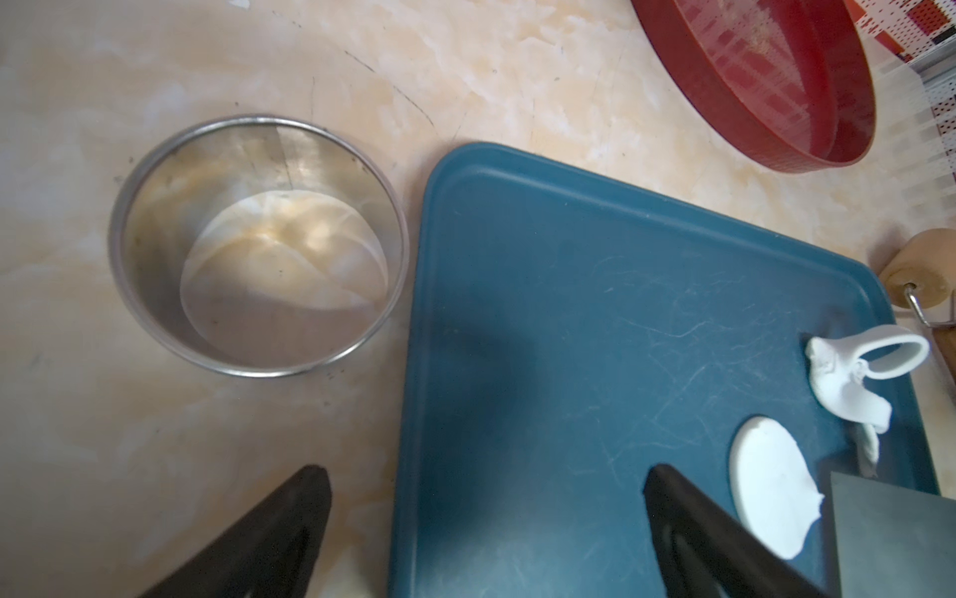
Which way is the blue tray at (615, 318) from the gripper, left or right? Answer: right
